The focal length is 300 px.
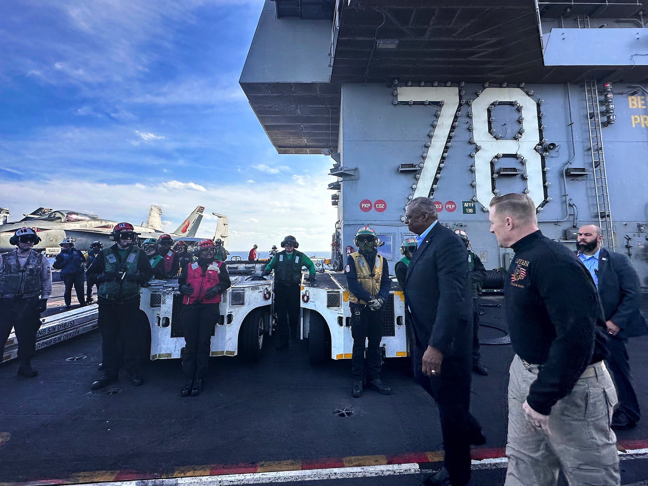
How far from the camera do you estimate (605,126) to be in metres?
10.9

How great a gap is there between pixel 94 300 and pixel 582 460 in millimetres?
12574

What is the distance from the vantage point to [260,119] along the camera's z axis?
13.0 meters

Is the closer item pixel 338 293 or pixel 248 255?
pixel 338 293

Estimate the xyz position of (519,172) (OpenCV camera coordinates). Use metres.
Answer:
(6.47, -2.35, 10.37)

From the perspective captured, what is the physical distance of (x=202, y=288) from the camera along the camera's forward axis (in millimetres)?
3941

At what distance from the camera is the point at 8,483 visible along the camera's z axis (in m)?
2.18

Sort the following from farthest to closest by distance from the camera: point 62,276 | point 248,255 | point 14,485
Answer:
point 248,255 → point 62,276 → point 14,485

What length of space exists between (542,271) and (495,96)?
452 inches

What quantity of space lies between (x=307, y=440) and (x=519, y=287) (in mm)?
2351

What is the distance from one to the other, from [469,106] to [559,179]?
3.89 m

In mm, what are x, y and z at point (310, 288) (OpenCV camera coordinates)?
(-217, 683, 4514)

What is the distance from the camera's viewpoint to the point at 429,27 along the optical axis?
7820 mm

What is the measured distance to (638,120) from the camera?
1112 cm

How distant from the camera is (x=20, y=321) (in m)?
4.17

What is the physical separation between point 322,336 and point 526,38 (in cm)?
948

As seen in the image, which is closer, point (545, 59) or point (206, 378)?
point (206, 378)

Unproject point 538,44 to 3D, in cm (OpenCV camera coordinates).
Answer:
(580, -542, 853)

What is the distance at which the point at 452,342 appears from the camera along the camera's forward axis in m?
2.06

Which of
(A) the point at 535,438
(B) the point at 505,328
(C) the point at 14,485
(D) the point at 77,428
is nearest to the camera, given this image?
(A) the point at 535,438

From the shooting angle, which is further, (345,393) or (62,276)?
(62,276)

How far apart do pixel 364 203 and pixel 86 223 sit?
69.6ft

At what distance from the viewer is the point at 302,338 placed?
513 centimetres
